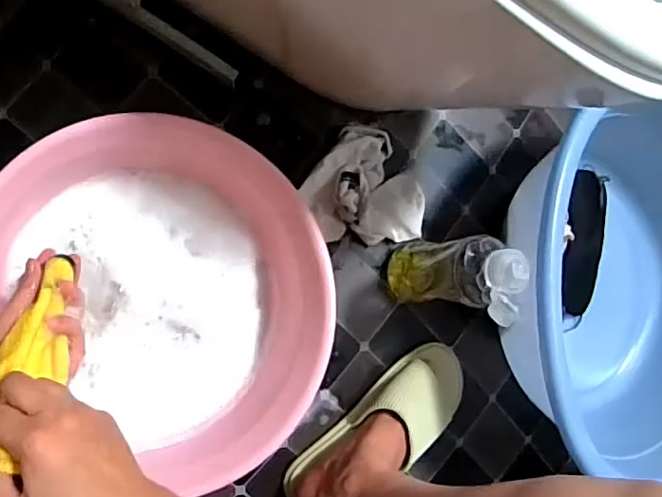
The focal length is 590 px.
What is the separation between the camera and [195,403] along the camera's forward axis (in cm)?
59.9

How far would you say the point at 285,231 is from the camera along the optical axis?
0.57 meters

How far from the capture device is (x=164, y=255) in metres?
0.58

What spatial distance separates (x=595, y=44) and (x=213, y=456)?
0.49 m

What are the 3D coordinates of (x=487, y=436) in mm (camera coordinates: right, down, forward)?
(230, 248, 769)

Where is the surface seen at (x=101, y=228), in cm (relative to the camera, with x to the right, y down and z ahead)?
(-23.1, -2.2, 56.0)

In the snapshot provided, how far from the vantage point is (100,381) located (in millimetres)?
559

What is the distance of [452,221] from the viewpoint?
763 mm

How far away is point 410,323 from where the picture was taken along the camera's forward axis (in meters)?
0.72

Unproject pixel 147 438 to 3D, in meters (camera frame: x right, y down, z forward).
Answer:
(-0.189, 0.202, 0.576)

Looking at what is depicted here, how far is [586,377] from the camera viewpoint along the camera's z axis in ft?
2.66

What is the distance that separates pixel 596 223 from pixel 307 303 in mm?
533

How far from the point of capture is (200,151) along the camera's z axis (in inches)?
20.72

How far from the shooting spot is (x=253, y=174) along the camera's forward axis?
55.3 cm
